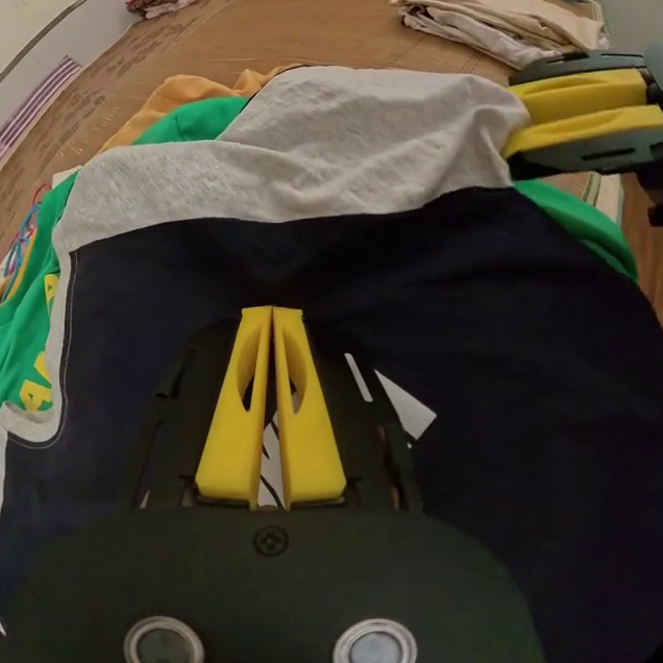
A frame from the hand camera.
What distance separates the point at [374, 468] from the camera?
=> ~7.0 centimetres
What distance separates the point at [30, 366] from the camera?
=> ~22.2 centimetres
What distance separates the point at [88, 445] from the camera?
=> ~16.7 centimetres
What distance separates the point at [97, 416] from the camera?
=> ~16.7 centimetres
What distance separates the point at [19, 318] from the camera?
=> ~21.7 centimetres
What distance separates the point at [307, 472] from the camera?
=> ~6.7 centimetres
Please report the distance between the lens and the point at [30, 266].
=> ~23.0 centimetres
